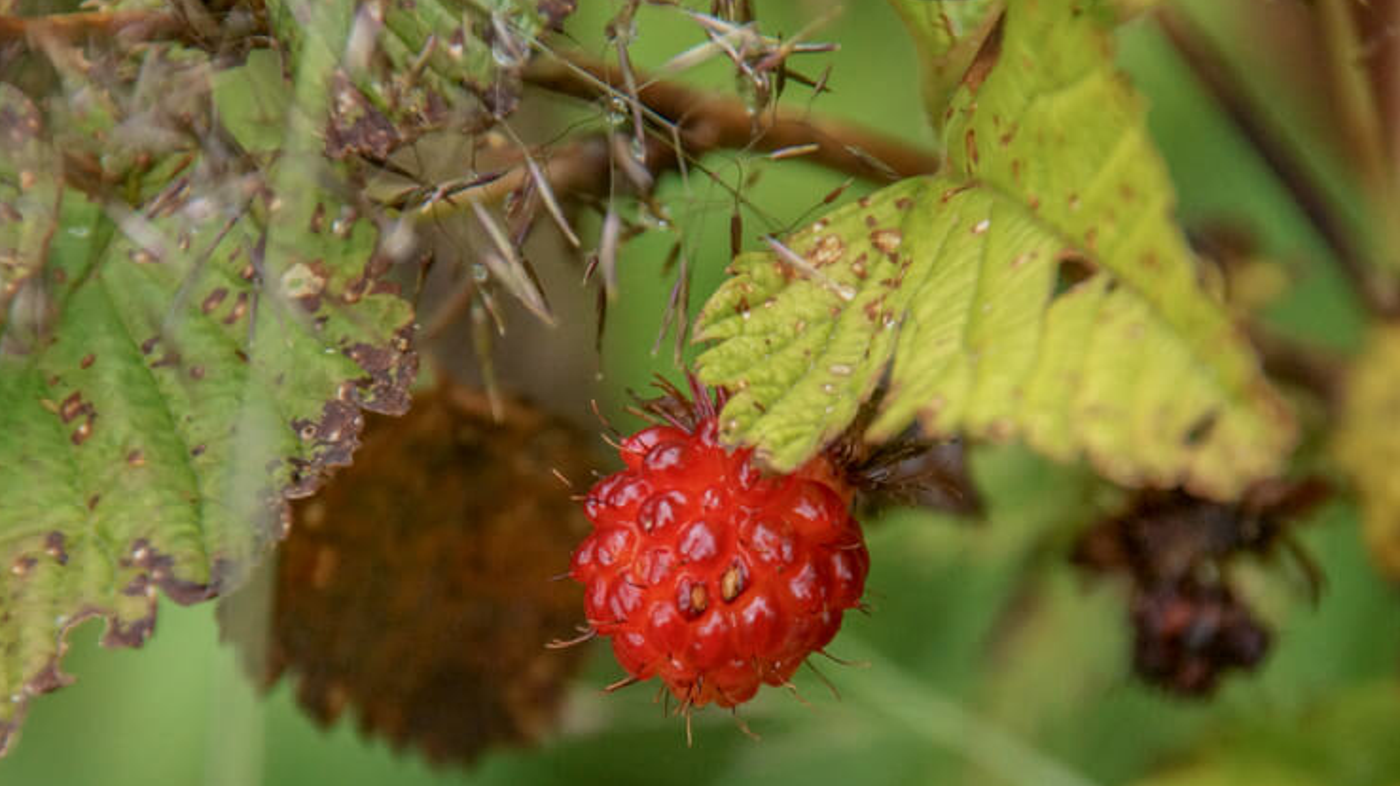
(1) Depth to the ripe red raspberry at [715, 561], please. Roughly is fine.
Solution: about 129 mm
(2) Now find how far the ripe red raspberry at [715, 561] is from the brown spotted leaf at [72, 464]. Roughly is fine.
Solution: about 36 mm
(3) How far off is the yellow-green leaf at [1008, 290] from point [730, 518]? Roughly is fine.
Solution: about 19 mm
